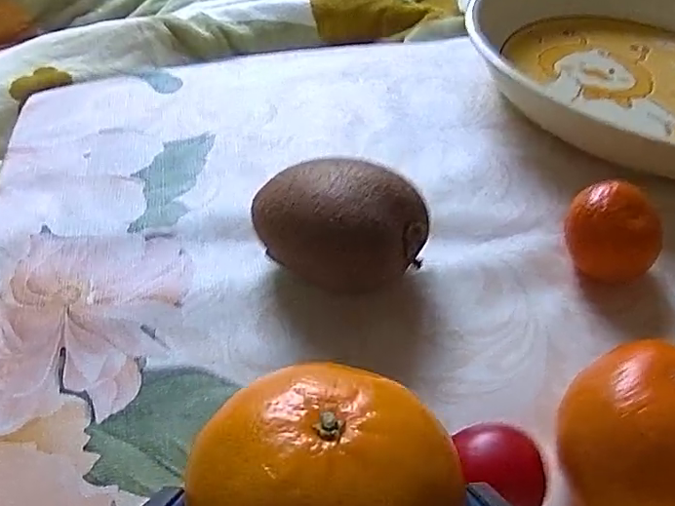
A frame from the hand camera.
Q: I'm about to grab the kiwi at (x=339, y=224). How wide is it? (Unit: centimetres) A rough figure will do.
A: I'd put it at 6 centimetres.
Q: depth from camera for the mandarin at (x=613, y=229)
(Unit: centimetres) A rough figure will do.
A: Its depth is about 24 centimetres.
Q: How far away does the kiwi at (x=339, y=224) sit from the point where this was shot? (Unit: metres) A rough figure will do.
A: 0.23 metres.
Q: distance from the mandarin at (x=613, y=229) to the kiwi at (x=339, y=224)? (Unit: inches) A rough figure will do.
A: The distance is about 4 inches.
